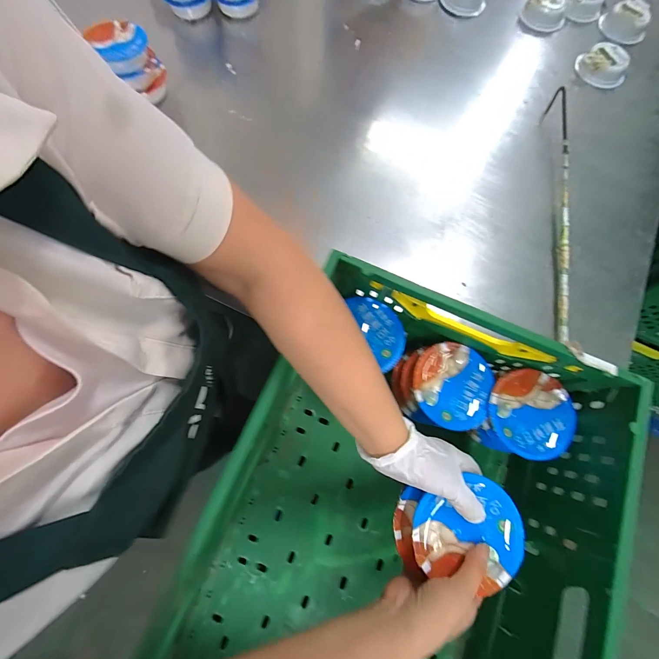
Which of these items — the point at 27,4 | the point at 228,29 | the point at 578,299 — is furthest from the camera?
the point at 228,29

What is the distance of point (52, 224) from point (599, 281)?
793mm

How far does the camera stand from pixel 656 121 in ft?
2.28

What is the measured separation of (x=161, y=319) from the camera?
0.723 ft

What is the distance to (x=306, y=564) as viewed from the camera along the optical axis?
0.47m

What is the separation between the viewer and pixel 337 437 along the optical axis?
0.52 m

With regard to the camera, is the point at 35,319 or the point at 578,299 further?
the point at 578,299

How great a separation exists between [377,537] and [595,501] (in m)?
0.29

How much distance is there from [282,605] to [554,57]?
1246 millimetres

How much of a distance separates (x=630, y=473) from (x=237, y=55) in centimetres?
108.9

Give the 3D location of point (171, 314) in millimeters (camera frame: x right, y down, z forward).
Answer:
(-112, -11, 224)

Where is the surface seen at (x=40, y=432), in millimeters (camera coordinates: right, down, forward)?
(-152, 54, 166)

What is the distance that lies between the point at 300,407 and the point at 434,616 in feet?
1.02

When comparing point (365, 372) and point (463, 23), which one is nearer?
point (365, 372)

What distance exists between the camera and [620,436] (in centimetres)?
36.3

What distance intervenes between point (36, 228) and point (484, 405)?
474 mm

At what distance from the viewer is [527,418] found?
17.00 inches

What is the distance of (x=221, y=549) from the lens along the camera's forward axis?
0.47m

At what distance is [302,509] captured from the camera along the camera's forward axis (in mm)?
493

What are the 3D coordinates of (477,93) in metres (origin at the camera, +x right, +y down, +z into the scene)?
(0.350, -0.560, 0.750)

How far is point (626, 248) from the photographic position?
61.5 centimetres

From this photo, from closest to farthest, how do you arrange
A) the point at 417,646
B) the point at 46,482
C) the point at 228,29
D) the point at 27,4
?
the point at 27,4
the point at 46,482
the point at 417,646
the point at 228,29

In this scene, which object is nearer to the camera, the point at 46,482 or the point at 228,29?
the point at 46,482
